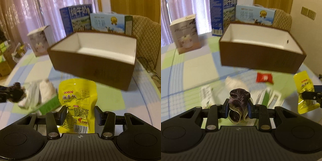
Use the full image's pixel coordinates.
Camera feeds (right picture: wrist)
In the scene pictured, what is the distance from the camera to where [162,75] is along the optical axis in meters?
0.313

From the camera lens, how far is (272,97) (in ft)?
0.880

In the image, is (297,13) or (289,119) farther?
(297,13)

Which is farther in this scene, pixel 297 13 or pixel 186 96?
pixel 297 13

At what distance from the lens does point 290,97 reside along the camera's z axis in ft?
0.990

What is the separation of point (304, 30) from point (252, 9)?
61.6 centimetres

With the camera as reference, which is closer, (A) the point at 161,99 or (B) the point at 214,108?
(B) the point at 214,108

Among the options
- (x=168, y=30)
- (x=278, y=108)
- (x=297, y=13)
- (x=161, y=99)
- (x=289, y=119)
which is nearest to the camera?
(x=289, y=119)

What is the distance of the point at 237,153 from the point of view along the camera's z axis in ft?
0.126

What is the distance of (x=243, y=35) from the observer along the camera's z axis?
493mm

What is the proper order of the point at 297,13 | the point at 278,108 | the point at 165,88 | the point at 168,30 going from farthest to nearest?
the point at 168,30 → the point at 297,13 → the point at 165,88 → the point at 278,108

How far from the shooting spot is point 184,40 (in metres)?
0.367

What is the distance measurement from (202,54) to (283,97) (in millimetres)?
408

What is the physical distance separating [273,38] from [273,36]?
0.041 ft

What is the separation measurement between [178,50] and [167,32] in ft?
3.565

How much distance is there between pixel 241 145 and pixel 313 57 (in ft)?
3.368

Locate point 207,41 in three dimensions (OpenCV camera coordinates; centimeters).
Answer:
(-20.7, -23.9, 49.9)

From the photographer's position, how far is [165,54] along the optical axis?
0.410 meters

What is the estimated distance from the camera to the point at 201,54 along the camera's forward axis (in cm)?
41.8

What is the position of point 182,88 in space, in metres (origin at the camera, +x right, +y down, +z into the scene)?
(-0.220, 0.032, 0.292)

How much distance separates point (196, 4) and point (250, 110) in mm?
1501

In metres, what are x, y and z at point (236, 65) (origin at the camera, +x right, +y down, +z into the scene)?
(-0.022, -0.060, 0.368)

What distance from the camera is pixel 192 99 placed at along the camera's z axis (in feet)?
0.894
